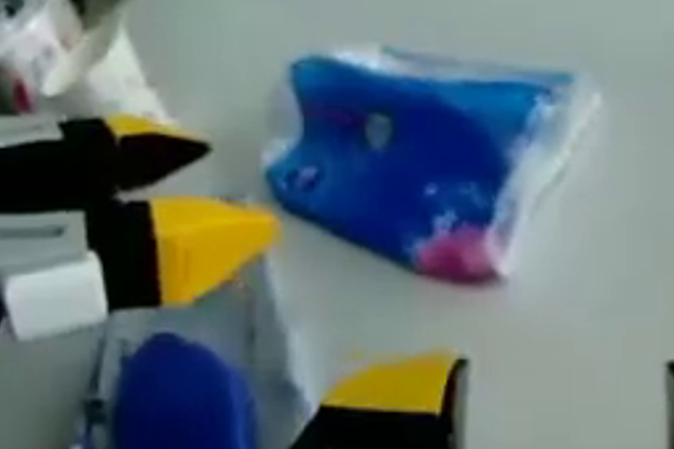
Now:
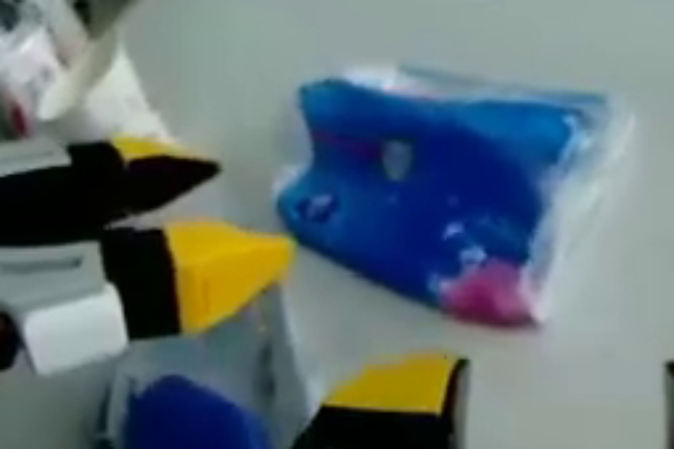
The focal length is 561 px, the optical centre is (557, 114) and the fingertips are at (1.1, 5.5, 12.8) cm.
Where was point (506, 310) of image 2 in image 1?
[472, 266]
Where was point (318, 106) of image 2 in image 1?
[307, 81]
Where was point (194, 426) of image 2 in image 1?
[182, 382]
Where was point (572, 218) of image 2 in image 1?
[537, 183]
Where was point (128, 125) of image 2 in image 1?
[126, 102]
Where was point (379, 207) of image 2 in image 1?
[360, 175]
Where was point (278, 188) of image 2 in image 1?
[268, 160]
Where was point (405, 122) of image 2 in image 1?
[387, 96]
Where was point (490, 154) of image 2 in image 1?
[464, 126]
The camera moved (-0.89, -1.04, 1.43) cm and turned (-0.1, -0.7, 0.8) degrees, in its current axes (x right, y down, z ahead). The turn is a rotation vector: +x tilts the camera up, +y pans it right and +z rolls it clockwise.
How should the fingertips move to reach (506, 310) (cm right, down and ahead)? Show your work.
Match in image 1: (472, 266)
Lens distortion: too large to triangulate
Depth ≈ 17.6 cm
Right of the camera ≈ -1.7 cm
Down from the camera ≈ 6.4 cm
From the fingertips = (right, down, depth) - fingertips = (-1.7, 6.4, 17.6) - (1.1, 5.5, 12.8) = (-2.8, 0.9, 4.8) cm
Between the fingers? no
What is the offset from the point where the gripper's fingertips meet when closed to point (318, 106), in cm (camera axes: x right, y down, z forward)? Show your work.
Match in image 1: (307, 81)
Lens distortion: too large to triangulate
Depth ≈ 22.1 cm
Right of the camera ≈ -10.1 cm
Down from the camera ≈ -0.3 cm
From the fingertips = (right, down, depth) - fingertips = (-10.1, -0.3, 22.1) - (1.1, 5.5, 12.8) = (-11.2, -5.8, 9.3) cm
Between the fingers? no
